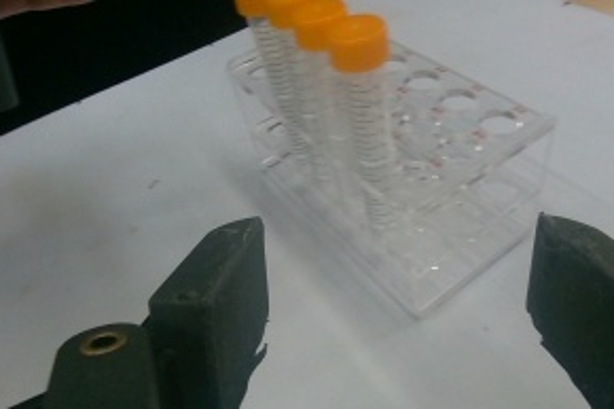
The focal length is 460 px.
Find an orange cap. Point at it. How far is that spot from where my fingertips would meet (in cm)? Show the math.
Where the fingertips would meet: pixel (402, 281), depth ≈ 11.2 cm
Orange cap: pixel (358, 34), depth ≈ 14.8 cm
Forward = object depth − fingertip depth = 14.8 − 11.2 = 3.6 cm
Right of the fingertips ≈ -1.1 cm
Down from the fingertips ≈ -7.7 cm
Straight-line distance = √(forward² + right² + down²) = √(3.6² + (-1.1)² + (-7.7)²) = 8.6 cm
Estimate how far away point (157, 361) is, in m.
0.070
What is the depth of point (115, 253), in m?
0.270
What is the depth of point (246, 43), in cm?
41.9
